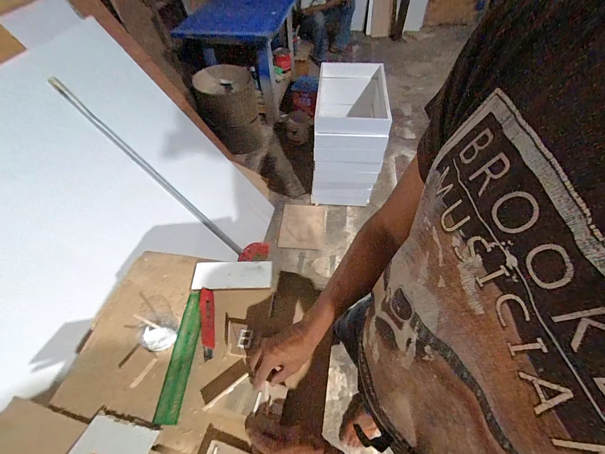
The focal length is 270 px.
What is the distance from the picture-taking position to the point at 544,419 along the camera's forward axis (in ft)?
0.537

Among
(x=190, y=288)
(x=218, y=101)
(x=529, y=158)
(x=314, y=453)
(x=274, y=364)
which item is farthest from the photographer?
(x=218, y=101)

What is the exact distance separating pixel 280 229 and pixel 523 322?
172.9cm

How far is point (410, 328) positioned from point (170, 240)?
1.297 metres

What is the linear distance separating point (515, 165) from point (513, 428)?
0.181 meters

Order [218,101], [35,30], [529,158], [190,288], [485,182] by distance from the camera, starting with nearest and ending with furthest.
1. [529,158]
2. [485,182]
3. [190,288]
4. [35,30]
5. [218,101]

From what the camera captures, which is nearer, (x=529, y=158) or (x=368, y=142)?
(x=529, y=158)

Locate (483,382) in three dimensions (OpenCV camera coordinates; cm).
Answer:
(14.4, 12.3, 21.5)

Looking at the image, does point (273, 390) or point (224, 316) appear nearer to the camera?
point (273, 390)

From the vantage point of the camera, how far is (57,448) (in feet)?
1.575

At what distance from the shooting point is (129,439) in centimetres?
48.4

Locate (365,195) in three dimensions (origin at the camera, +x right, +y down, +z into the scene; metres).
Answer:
(0.435, -0.221, 1.877)

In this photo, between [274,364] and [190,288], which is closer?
[274,364]

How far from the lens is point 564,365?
0.511ft

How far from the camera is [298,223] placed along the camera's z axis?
6.255 feet

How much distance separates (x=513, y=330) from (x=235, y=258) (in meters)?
1.508

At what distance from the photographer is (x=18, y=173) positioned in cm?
96.6

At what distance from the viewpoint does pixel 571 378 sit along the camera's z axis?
15.3 cm

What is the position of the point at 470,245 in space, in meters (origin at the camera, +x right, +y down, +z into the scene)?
(0.132, 0.014, 0.213)

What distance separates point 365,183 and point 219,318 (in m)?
1.404

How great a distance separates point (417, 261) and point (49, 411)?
72.3cm

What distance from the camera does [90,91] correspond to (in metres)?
1.326

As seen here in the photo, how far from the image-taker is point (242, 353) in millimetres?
564
